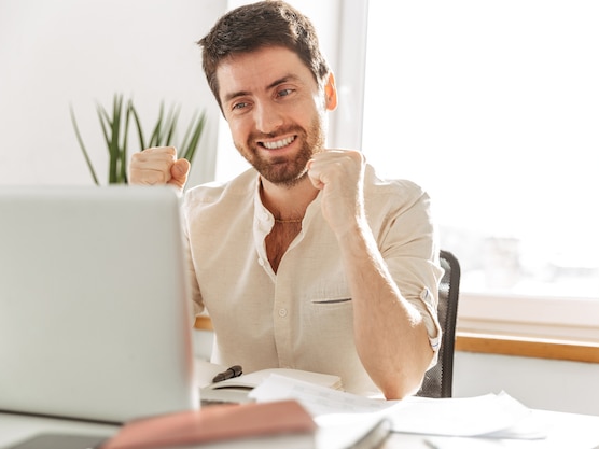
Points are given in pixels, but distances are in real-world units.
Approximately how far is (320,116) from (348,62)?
3.36 ft

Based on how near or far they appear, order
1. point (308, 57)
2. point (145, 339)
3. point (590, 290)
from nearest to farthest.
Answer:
point (145, 339) → point (308, 57) → point (590, 290)

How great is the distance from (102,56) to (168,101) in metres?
0.40

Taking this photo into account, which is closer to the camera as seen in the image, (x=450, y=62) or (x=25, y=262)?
(x=25, y=262)

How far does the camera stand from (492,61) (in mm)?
2575

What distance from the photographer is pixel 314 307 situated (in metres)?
1.65

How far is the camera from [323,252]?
5.56 ft

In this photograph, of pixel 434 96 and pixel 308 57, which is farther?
pixel 434 96

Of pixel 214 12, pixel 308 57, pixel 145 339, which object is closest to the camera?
pixel 145 339

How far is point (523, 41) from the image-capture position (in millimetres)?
2527

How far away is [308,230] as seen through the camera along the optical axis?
171 cm

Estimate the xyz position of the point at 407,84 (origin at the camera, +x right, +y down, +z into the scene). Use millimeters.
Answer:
(374, -484, 2738)

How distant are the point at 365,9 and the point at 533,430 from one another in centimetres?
205

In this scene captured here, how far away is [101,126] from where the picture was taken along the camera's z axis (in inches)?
116

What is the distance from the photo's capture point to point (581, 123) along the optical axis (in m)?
2.42

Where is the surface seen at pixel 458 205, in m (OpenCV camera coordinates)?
(0.52, -0.06, 2.59)

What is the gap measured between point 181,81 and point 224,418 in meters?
2.37

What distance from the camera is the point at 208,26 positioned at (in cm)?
281

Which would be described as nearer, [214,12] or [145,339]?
[145,339]

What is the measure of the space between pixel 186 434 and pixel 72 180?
104 inches

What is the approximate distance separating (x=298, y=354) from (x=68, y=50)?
6.59ft

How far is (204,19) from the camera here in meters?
2.83

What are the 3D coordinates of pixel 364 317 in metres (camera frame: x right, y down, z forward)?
(0.12, 0.17, 1.45)
